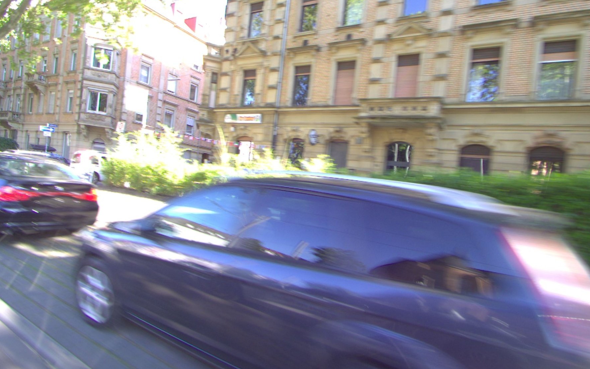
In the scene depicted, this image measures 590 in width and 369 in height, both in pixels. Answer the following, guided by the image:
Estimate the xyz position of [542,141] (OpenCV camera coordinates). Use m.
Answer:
(9.19, -1.53, 12.12)

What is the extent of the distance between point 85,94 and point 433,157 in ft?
91.3

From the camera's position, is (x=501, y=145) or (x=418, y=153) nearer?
(x=501, y=145)

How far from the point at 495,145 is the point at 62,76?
34921mm

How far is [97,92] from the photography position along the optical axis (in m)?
27.8

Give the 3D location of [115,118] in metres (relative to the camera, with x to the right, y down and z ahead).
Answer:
(-15.95, -5.65, 29.31)

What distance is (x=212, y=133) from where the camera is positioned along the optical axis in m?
20.5

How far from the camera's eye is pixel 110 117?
28147mm

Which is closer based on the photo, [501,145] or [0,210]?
[0,210]

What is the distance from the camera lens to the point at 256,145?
733 inches

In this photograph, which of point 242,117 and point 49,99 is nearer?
point 242,117

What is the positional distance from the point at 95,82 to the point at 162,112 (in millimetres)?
6566

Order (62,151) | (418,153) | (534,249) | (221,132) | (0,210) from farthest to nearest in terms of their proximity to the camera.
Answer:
(62,151), (221,132), (418,153), (0,210), (534,249)

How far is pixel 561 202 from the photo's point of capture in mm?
6728

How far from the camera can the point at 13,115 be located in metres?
33.6

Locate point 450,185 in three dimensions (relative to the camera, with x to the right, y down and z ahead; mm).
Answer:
(3868, 19, 8137)

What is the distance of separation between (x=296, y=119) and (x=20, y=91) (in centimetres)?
3384

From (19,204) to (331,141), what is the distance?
43.9ft

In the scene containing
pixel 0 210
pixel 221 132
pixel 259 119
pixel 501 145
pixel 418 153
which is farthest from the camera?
pixel 221 132

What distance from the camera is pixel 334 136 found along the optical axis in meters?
16.4

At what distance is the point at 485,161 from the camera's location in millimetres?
13358

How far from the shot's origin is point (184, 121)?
35.6m

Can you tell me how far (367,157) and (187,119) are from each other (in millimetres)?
26365
